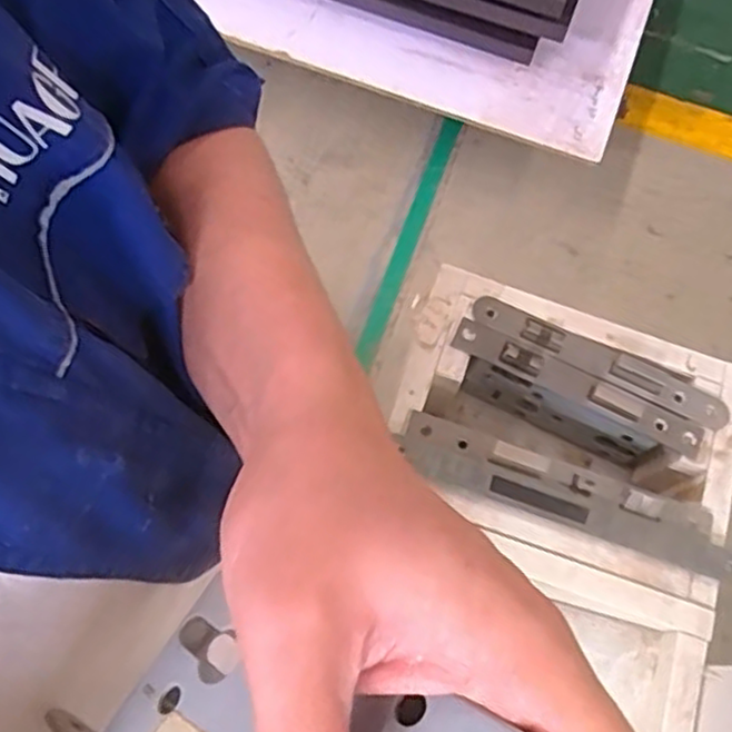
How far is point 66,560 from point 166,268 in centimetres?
10.5

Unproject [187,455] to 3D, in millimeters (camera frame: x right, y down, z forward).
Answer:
(-70, 35, 306)

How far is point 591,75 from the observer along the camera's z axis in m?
1.934

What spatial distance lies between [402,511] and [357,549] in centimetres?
1.5

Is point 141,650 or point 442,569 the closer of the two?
point 442,569

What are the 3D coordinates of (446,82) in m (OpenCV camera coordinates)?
(0.200, -0.703, 1.928)

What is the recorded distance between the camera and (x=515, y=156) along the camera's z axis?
207.1 cm

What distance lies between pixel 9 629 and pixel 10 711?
28 millimetres

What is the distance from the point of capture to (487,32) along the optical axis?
189.4cm

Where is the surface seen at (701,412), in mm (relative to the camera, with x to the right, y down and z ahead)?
(219, 30, 506)

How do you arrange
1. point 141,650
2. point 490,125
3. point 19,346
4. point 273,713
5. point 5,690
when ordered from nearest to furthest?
point 273,713, point 19,346, point 5,690, point 141,650, point 490,125

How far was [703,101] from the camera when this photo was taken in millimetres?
2262

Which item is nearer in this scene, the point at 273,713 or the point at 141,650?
the point at 273,713

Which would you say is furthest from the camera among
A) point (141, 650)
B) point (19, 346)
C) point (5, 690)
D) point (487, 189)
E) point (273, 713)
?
point (487, 189)

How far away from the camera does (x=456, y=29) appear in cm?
191.1

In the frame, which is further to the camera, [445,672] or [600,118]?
[600,118]

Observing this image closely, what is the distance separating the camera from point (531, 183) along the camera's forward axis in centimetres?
209.2

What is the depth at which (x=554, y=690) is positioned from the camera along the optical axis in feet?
0.557

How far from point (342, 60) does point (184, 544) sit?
1878mm

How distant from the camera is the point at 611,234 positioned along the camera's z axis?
2.097 meters

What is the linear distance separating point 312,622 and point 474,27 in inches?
76.61

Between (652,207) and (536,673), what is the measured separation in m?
2.126

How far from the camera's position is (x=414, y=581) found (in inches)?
7.07
